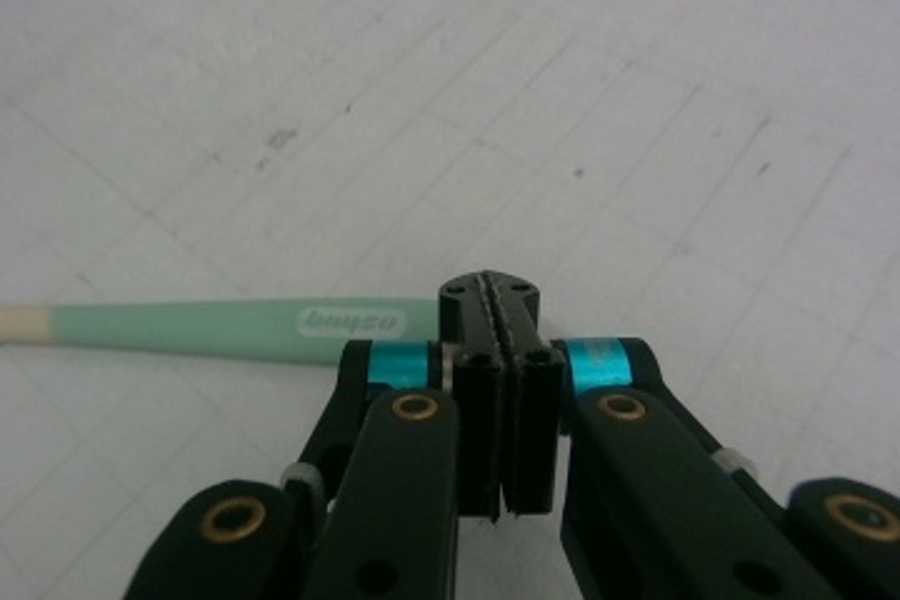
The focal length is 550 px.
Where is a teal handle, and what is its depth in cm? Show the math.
Location: (293, 331)
Edges: (243, 301), (243, 356)
Span in pixels = 356 - 301 = 55 px
Real span: about 1.3 cm
Distance from the camera = focal length * real span / span in pixels = 550 * 1.3 / 55 = 13.0 cm
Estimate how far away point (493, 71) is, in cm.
16.0
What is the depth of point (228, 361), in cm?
12.5
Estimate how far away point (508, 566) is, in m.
0.10
